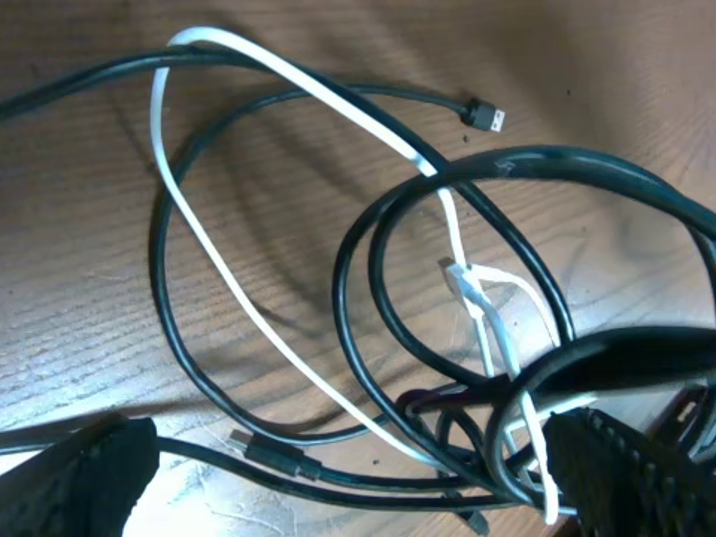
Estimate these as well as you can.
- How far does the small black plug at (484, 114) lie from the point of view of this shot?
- about 10.7 inches
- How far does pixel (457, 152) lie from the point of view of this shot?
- about 10.5 inches
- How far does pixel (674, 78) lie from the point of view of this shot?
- about 17.5 inches
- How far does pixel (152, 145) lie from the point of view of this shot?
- about 6.7 inches
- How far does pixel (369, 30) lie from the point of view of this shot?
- about 8.9 inches
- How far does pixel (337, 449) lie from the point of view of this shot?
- about 8.9 inches
